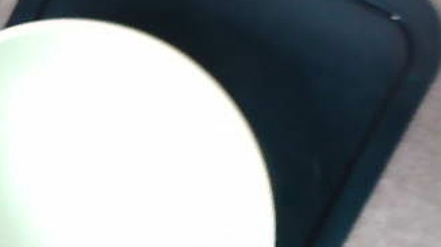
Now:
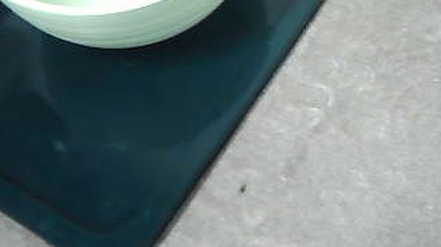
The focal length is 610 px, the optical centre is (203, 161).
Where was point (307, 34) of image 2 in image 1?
out of view
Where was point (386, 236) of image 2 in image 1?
out of view
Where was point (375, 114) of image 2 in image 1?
out of view
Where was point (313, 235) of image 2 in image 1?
out of view
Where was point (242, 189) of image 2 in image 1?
out of view
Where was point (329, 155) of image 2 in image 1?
out of view
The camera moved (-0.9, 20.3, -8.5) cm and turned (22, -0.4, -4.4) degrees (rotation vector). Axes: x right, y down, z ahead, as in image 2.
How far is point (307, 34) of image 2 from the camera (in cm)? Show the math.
In image 1: out of view, so can't triangulate
Depth by eye: about 28.7 cm
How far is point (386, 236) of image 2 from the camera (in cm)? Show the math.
In image 1: out of view, so can't triangulate
Depth by eye: about 24.2 cm
